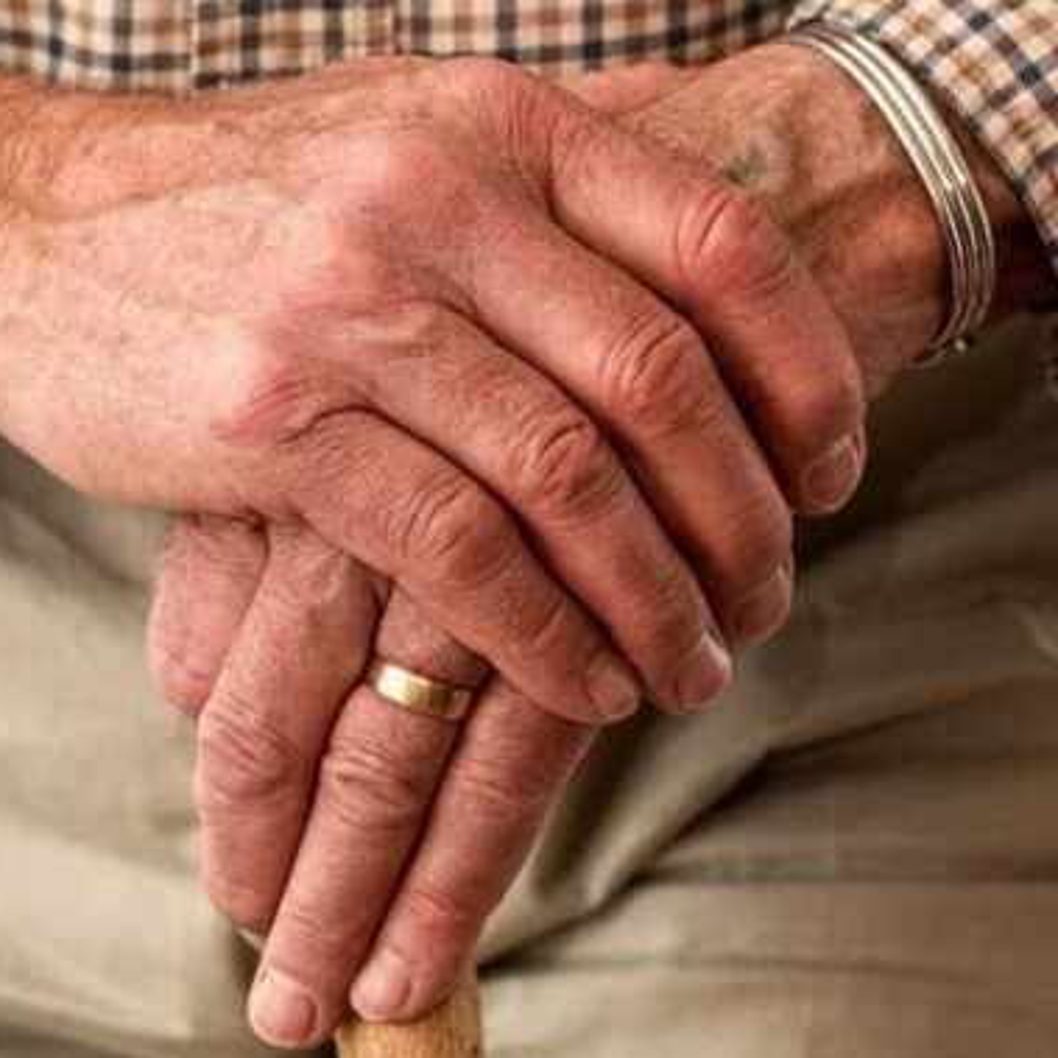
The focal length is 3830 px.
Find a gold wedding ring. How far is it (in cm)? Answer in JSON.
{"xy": [420, 690], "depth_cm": 76.1}
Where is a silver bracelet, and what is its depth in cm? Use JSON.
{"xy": [928, 168], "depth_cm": 78.9}
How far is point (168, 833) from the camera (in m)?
0.886
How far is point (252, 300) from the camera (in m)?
0.745
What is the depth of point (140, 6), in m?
0.839
